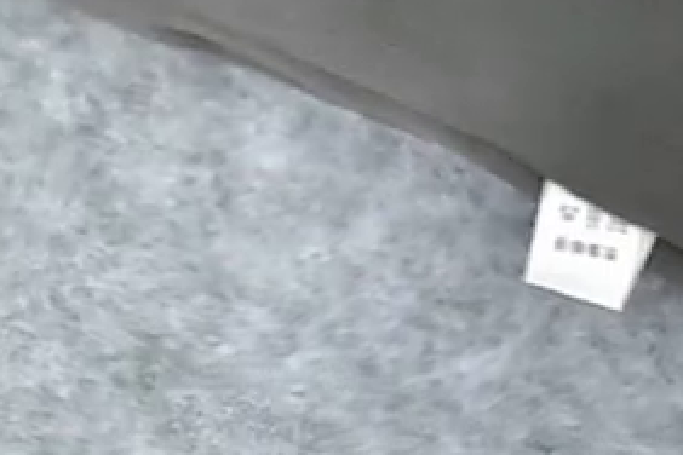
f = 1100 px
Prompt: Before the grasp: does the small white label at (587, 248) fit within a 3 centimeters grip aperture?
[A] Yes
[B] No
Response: A

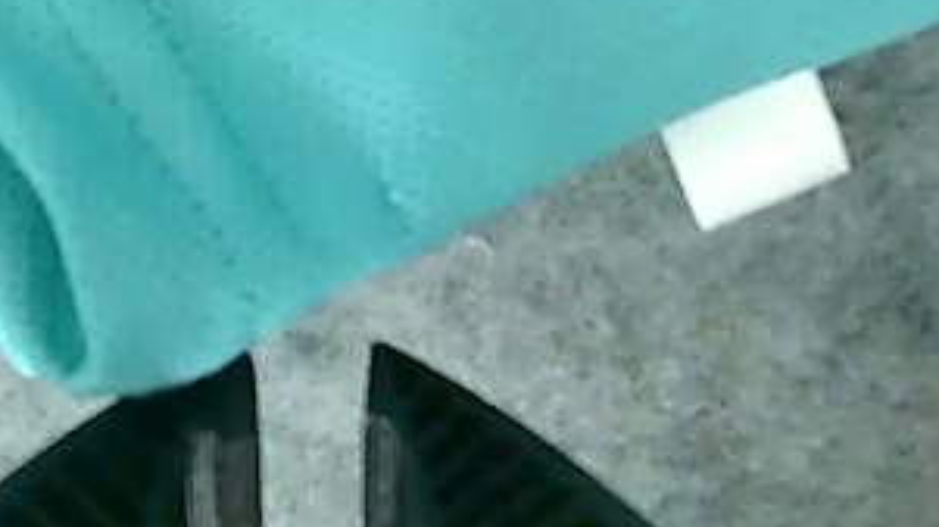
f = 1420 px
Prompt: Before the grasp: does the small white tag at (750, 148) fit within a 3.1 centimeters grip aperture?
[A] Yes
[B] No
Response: A

